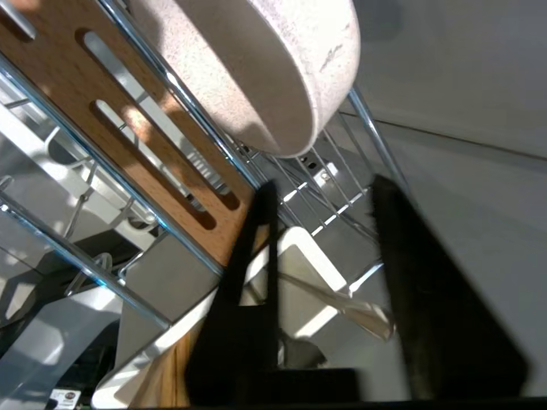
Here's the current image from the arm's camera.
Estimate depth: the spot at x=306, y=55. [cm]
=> I'd estimate 14.1 centimetres.
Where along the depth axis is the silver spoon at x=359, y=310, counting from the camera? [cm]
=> It's 22.2 centimetres away.
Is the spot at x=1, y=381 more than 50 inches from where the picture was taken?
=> Nope
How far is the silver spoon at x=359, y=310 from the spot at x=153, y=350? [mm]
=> About 127 millimetres apart.
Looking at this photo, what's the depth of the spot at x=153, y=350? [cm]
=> 22.6 centimetres, roughly.
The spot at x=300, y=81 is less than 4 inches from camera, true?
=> Nope
